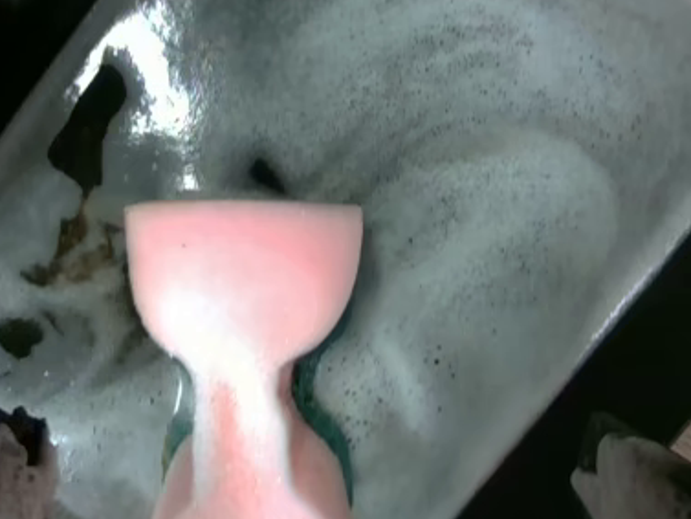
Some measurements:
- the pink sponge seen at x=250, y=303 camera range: 14.1 cm
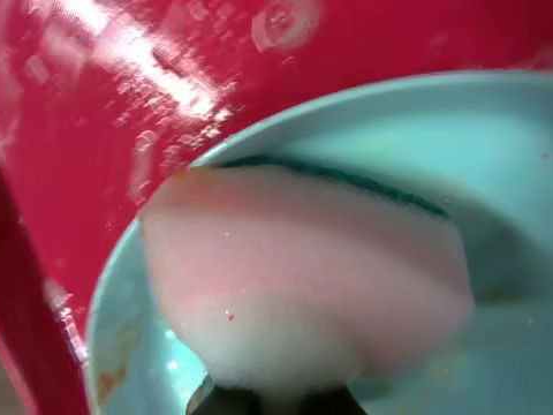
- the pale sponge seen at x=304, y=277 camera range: 7.1 cm
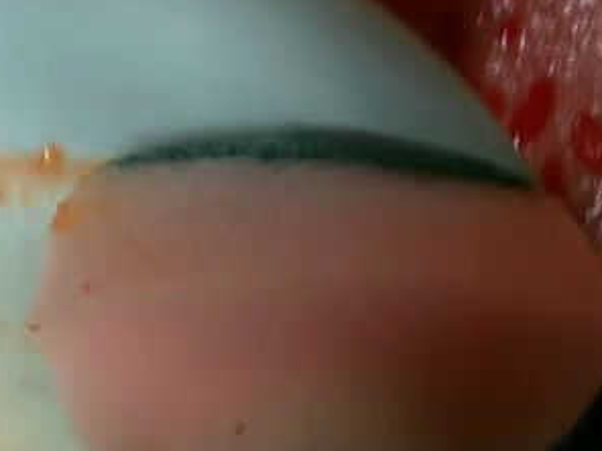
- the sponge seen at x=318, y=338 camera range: 6.9 cm
